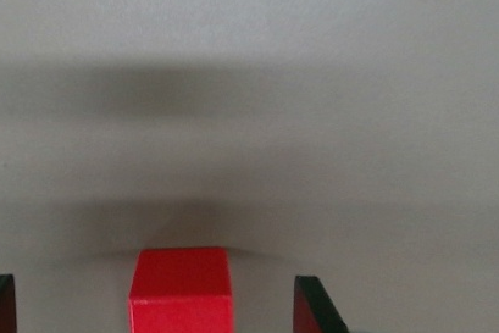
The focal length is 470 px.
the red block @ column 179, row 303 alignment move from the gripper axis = Right: 0.8cm / down: 3.3cm.
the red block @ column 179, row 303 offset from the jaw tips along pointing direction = 5.1cm.
